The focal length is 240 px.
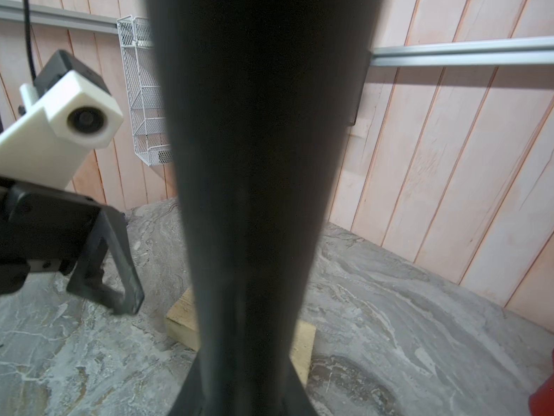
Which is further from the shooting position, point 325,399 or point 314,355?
point 314,355

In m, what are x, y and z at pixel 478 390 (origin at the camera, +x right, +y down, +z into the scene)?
(0.255, 0.218, 0.350)

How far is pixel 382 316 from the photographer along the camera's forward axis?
43.2cm

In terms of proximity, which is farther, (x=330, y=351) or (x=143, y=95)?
(x=143, y=95)

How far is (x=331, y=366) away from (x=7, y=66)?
2.623 ft

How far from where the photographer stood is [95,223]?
0.521 feet

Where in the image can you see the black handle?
(259, 180)

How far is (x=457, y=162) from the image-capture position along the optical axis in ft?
1.609

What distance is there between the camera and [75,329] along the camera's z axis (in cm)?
32.3

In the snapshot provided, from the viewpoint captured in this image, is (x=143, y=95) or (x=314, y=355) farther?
(x=143, y=95)

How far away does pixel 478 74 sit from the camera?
0.443 meters

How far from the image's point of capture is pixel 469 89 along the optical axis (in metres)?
0.456

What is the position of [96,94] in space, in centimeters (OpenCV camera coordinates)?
(-10.4, -6.1, 12.2)

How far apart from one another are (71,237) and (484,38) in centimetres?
61.2

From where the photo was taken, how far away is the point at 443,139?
1.624 feet

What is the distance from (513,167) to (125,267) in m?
0.576

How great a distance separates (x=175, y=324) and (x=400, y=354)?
1.079 feet

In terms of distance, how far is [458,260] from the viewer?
52.6 centimetres
